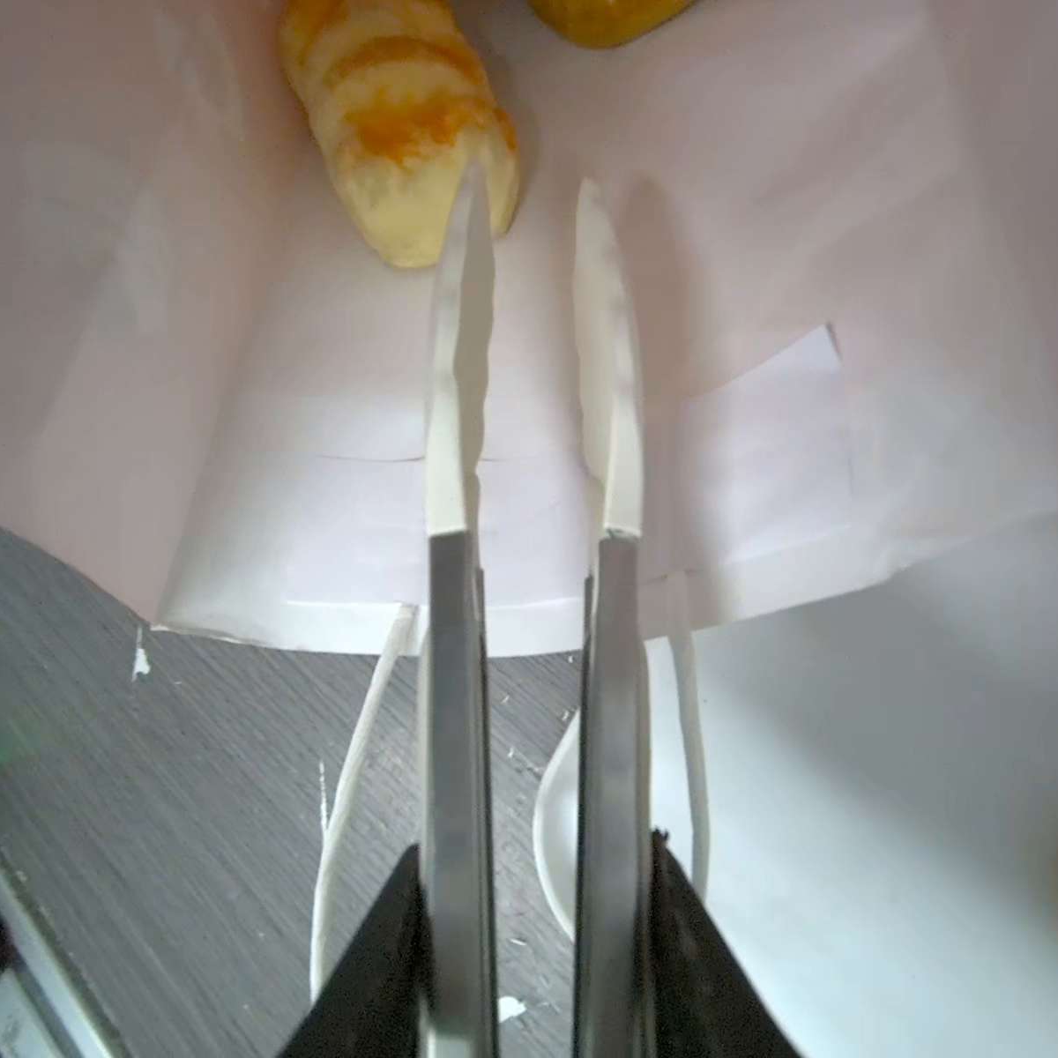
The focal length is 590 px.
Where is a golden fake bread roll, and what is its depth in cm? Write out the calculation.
Location: (379, 60)
Edge pixels: (321, 150), (485, 78)
Apparent size = sqrt((485 - 321)^2 + (150 - 78)^2) = 179 px
Actual size ≈ 5.1 cm
Distance = focal length * actual size / apparent size = 590 * 5.1 / 179 = 16.8 cm
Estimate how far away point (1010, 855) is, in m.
0.152
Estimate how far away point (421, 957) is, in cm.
6.8
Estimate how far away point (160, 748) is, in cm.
23.9
